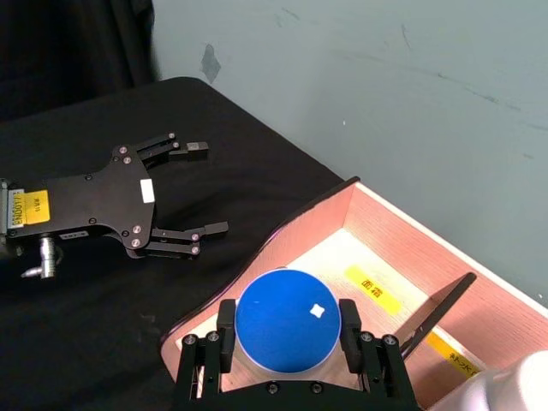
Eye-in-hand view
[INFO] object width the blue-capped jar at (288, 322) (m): 0.046
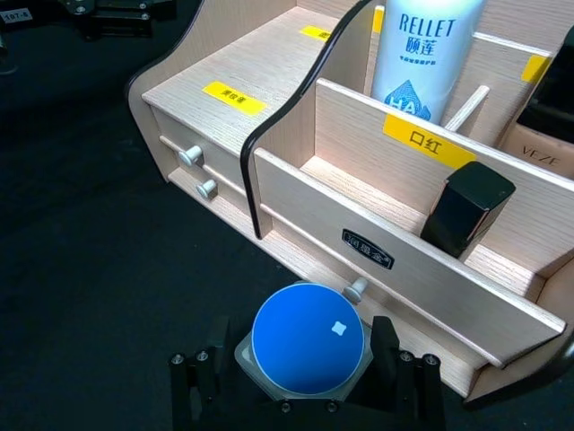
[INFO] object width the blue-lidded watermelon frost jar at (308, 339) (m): 0.053
